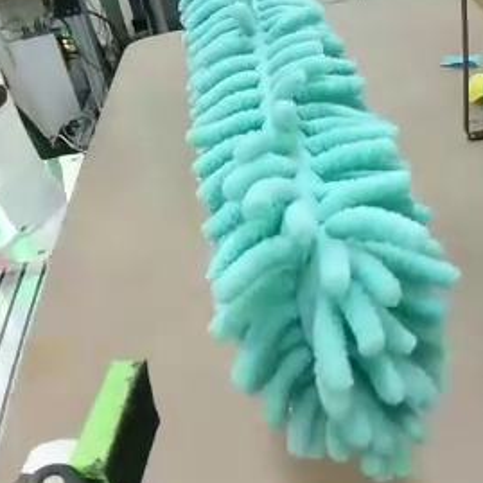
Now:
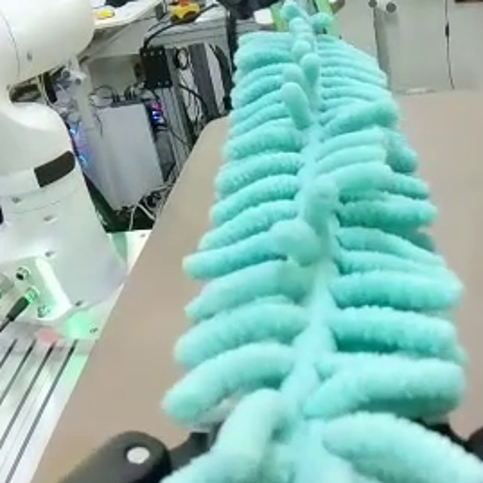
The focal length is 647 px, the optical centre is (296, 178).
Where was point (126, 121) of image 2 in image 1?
[38, 52]
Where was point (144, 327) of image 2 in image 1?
[94, 237]
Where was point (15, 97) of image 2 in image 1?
out of view
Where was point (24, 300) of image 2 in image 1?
out of view
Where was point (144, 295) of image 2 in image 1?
[90, 209]
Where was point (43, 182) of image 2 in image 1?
out of view
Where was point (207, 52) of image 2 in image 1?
out of view
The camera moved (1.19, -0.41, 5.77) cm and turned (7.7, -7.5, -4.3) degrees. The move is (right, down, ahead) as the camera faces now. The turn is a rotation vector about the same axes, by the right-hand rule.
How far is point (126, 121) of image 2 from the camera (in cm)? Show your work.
Same point in image 1: (38, 52)
Lens distortion: too large to triangulate
Estimated depth ≈ 233.3 cm
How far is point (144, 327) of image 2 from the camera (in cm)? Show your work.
Same point in image 1: (94, 237)
Lens distortion: too large to triangulate
Estimated depth ≈ 52.0 cm
